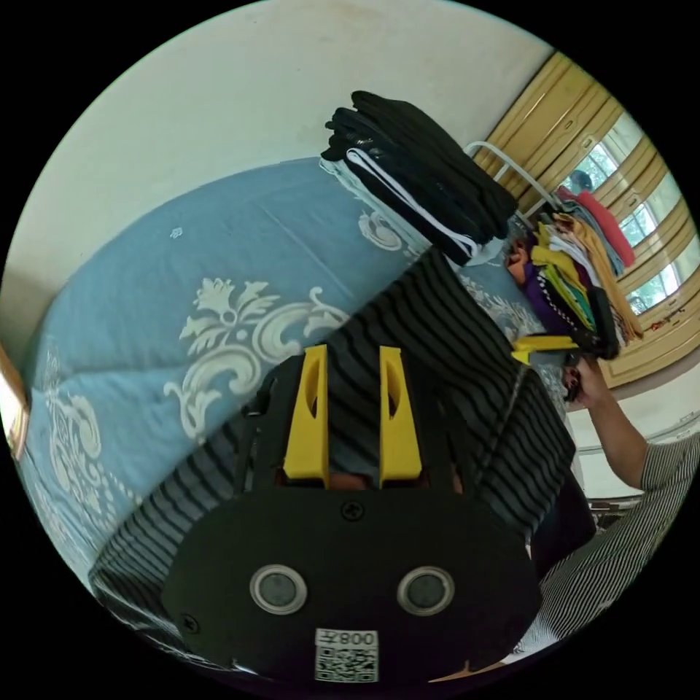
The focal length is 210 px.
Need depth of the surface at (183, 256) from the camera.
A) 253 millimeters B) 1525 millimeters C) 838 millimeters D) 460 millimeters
A
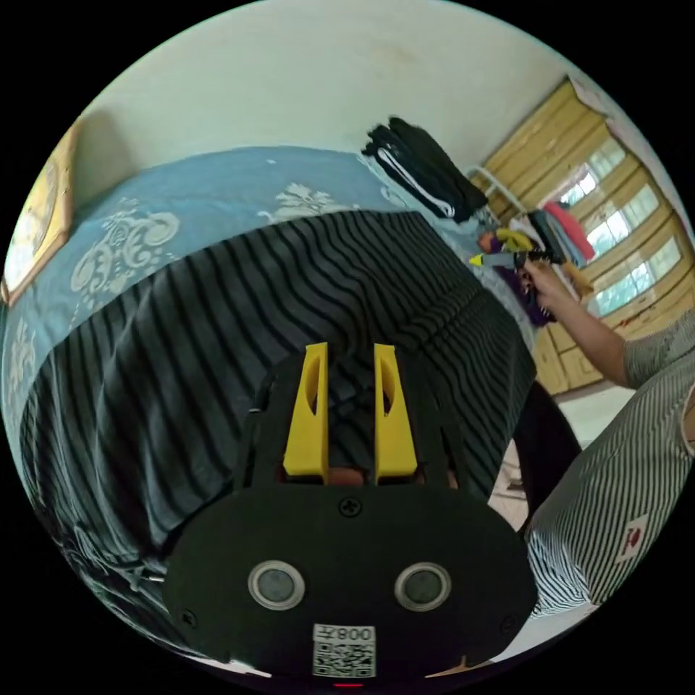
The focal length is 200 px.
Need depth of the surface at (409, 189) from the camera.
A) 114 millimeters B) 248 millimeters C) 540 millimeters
C
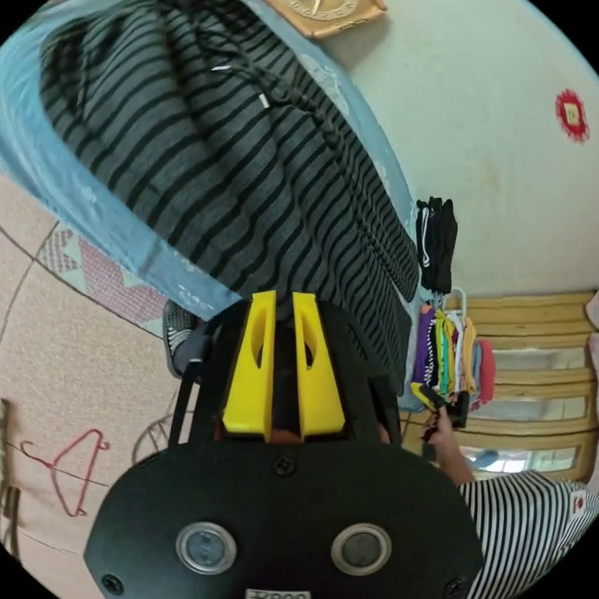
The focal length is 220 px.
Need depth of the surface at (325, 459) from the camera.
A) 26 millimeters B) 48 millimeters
B
